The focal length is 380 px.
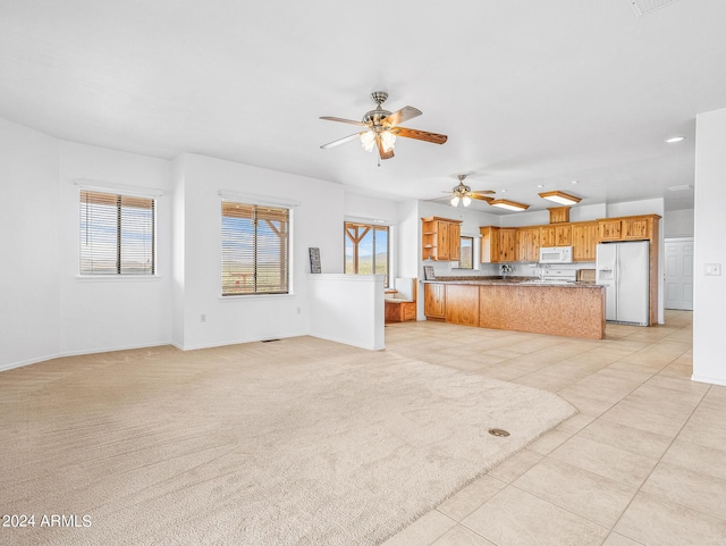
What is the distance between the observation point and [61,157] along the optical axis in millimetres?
4879

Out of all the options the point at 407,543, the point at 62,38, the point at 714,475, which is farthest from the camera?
the point at 62,38

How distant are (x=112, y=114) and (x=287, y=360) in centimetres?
340

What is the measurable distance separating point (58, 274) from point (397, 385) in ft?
15.0

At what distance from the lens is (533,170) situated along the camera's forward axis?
6180 mm

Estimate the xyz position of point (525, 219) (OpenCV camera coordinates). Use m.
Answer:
(4.60, -1.51, 10.59)

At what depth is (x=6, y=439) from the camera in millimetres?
2506

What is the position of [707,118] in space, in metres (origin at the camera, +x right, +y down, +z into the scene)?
(3.53, -1.58, 3.85)

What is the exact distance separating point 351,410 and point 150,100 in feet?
11.5

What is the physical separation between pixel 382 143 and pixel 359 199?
460 centimetres

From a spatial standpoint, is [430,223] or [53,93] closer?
[53,93]

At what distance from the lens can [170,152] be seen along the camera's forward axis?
534 centimetres

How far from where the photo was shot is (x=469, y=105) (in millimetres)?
3762

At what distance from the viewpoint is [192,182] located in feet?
17.7

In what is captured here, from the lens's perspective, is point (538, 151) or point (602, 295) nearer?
point (538, 151)

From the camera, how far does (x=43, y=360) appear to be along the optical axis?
4.67 metres

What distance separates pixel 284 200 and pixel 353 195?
7.09 feet

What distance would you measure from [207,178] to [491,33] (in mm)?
4327

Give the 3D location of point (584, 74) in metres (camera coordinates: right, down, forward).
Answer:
(1.86, -1.67, 3.15)

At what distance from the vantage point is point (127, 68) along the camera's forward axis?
3.11 metres

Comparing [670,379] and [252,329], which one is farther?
[252,329]

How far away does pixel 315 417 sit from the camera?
2930 millimetres

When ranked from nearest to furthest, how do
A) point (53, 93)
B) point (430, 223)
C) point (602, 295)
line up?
point (53, 93)
point (602, 295)
point (430, 223)
